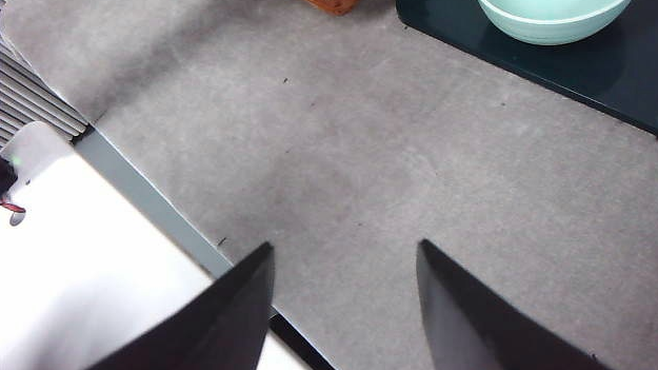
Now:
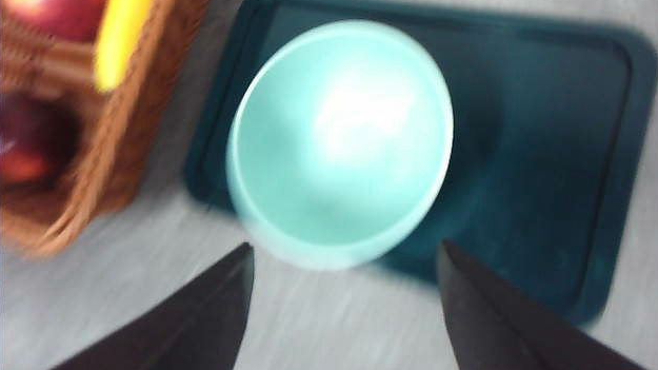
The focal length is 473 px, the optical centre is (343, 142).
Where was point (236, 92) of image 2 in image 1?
out of view
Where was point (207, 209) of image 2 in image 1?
[404, 28]
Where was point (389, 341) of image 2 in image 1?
[531, 127]
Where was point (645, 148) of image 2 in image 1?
out of view
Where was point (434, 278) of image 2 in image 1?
[582, 91]
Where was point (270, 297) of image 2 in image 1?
[441, 87]
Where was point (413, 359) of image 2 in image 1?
[547, 141]
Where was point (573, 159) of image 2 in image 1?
out of view
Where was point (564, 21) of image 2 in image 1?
out of view
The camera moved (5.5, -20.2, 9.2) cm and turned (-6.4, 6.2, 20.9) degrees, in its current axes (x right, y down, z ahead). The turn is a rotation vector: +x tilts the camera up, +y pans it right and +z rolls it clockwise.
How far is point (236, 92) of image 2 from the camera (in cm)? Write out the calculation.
In image 1: out of view, so can't triangulate
Depth ≈ 33.5 cm
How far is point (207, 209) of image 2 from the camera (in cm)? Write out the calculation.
In image 1: (404, 28)
Lens distortion: small
With the camera's turn undone = (404, 28) rotated by (6.4, -6.2, -20.9) degrees = (299, -34)
Shift in y = -34 - 209 = -243 px
Pixels from centre = -34 - 142 = -176 px
Depth = (focal length · move down - pixels from centre · move ahead) / shift = (473 · (-20.2) - (-176) · 9.2) / (-243) = (-9554.6 - (-1619.2)) / (-243) = -7935.4 / (-243) = 32.7 cm
